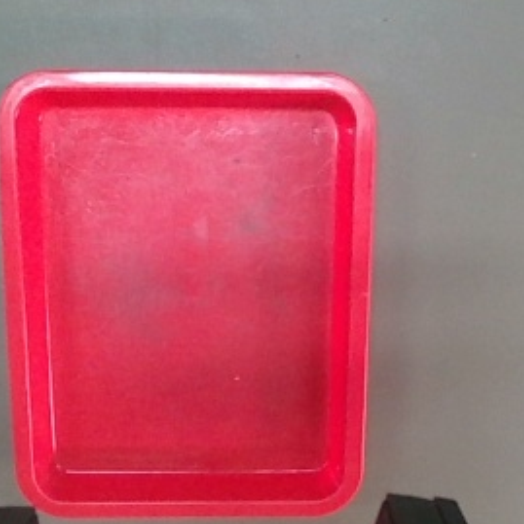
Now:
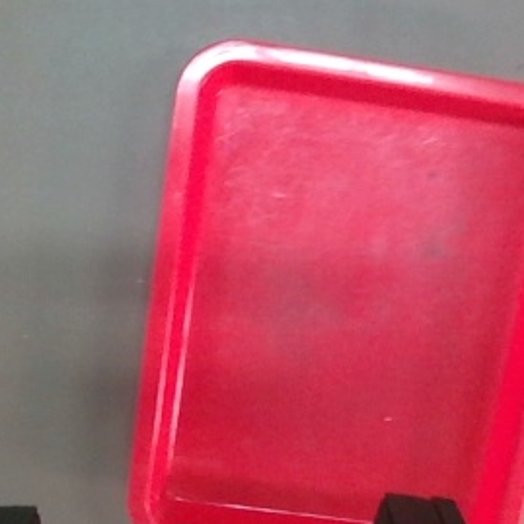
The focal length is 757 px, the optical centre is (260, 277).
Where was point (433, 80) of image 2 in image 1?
[216, 80]
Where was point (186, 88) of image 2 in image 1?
[3, 118]
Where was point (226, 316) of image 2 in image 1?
[81, 307]
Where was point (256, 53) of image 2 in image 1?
[59, 79]
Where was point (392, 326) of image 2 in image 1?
[226, 297]
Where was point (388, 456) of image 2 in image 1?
[244, 411]
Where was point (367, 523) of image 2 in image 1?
[236, 472]
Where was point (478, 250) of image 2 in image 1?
[289, 220]
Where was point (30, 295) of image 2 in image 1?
out of view
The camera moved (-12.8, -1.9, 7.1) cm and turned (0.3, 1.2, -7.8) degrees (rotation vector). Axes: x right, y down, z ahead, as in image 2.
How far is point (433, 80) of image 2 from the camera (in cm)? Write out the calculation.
In image 1: (216, 80)
Lens distortion: small
Without the rotation = (216, 80) rotated by (-0.3, -1.2, 7.8) degrees = (227, 79)
Shift in x = 227 − 433 = -206 px
Pixels from centre = 227 − 260 = -33 px
Depth = (focal length × move right − pixels from centre × move ahead) ÷ shift = (757 × (-12.8) − (-33) × 7.1) ÷ (-206) = (-9689.6 − (-234.3)) ÷ (-206) = -9455.3 ÷ (-206) = 45.9 cm
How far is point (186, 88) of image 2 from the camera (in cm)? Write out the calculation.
In image 1: (3, 118)
Lens distortion: small
Without the rotation = (3, 118) rotated by (-0.3, -1.2, 7.8) degrees = (9, 86)
Shift in x = 9 − 186 = -177 px
Pixels from centre = 9 − 260 = -251 px
Depth = (focal length × move right − pixels from centre × move ahead) ÷ shift = (757 × (-12.8) − (-251) × 7.1) ÷ (-177) = (-9689.6 − (-1782.1)) ÷ (-177) = -7907.5 ÷ (-177) = 44.7 cm
